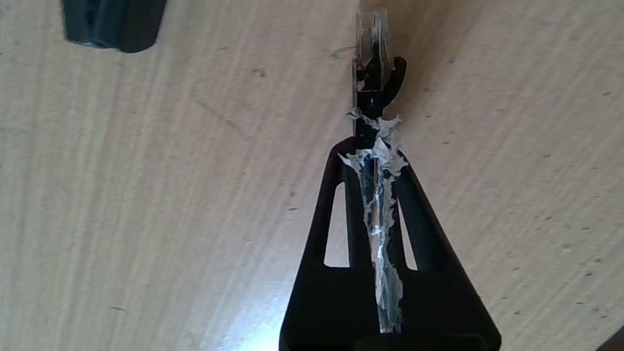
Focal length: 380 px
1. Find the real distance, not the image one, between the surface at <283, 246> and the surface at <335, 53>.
85 millimeters
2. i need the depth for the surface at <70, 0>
117 millimeters
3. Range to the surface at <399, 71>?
118 millimeters
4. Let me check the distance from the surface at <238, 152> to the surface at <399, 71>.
68 millimeters
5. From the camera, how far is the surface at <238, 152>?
150 millimeters
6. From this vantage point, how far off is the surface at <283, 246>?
167 millimeters
